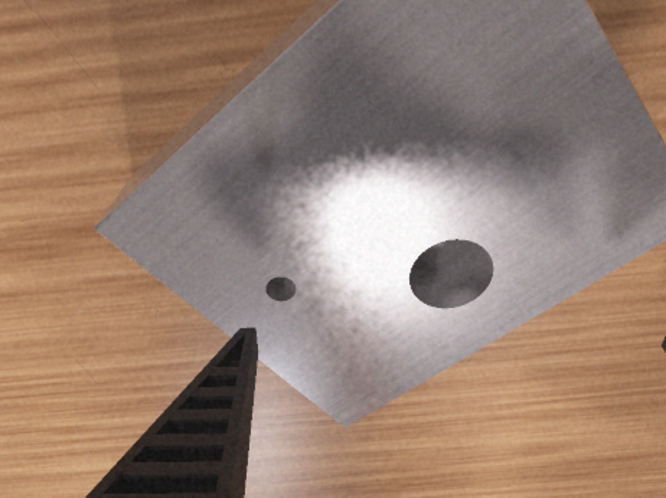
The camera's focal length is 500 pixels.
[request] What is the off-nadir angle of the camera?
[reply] 32°.
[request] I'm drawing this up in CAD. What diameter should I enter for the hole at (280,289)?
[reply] 0.8 centimeters.
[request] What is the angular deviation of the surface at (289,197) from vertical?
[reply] 90°.
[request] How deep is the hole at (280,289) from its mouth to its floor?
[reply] 0.7 centimeters.
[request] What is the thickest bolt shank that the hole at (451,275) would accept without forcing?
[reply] 2.1 centimeters.
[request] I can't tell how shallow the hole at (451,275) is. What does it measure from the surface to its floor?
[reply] 1.7 centimeters.
